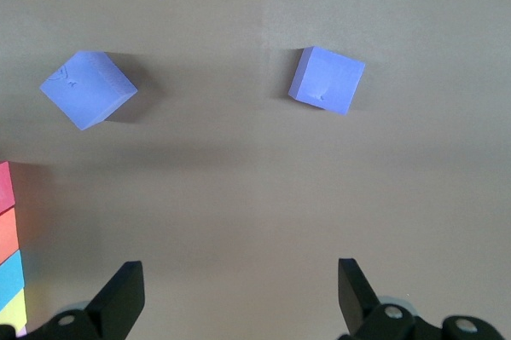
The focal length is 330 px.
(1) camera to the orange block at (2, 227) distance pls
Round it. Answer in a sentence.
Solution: The estimated depth of the orange block at (2, 227) from the camera is 41 cm.
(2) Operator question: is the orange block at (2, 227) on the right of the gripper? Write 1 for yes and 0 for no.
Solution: 0
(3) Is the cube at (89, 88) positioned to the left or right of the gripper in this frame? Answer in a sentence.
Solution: To bring the tool in line with the cube at (89, 88), nudge it left.
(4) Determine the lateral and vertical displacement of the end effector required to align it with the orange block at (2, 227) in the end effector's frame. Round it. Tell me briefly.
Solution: Go 32 cm to the left and 7 cm down.
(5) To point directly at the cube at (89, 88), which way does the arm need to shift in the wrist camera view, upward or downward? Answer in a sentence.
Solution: From the wrist cam's viewpoint, getting the tool on the cube at (89, 88) means going up.
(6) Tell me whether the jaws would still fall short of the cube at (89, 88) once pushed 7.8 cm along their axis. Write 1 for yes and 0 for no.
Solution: 1
